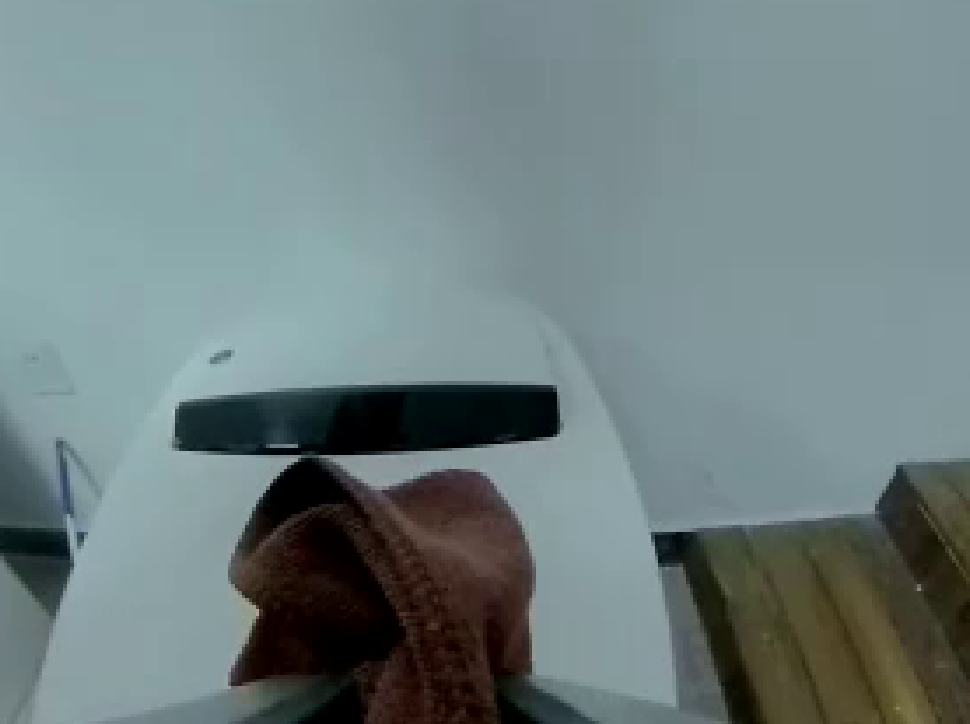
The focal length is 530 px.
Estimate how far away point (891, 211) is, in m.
0.442
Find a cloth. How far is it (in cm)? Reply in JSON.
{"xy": [404, 592], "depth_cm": 9.8}
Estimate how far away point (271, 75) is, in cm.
42.9
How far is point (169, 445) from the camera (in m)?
0.394
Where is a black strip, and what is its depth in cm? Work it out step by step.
Pixel: (379, 417)
Edge pixels: (176, 419), (558, 419)
Size in pixels = 558 - 176 = 382 px
Physical size ≈ 29.2 cm
Distance = focal length · physical size / size in pixels = 530 · 29.2 / 382 = 40.5 cm
